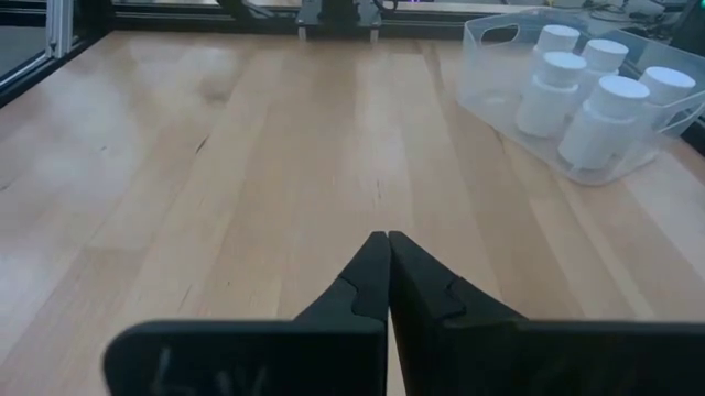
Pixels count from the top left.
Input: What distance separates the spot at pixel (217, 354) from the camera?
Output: Roughly 3.6 centimetres from the viewpoint.
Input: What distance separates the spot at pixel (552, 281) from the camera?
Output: Roughly 23.9 centimetres from the viewpoint.
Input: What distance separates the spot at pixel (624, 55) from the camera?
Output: Roughly 33.5 centimetres from the viewpoint.
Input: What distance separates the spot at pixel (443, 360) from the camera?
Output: Roughly 6.1 centimetres from the viewpoint.
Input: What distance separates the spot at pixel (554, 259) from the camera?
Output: Roughly 25.2 centimetres from the viewpoint.
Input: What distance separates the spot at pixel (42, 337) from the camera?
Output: Roughly 20.3 centimetres from the viewpoint.
